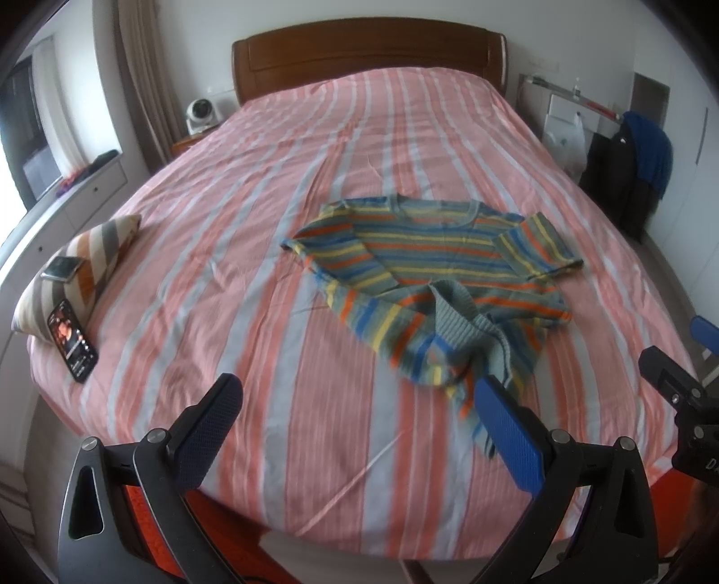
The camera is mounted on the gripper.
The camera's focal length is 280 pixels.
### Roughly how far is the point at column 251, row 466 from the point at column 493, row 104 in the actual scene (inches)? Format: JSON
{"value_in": 68.2}

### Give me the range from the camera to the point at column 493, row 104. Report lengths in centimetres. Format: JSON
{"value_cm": 111.0}

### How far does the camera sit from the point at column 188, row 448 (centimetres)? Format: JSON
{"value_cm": 6.2}

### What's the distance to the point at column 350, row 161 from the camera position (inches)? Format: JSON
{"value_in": 26.1}

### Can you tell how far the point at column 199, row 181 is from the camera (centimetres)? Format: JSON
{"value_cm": 68.1}

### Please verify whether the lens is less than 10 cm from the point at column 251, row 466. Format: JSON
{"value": false}

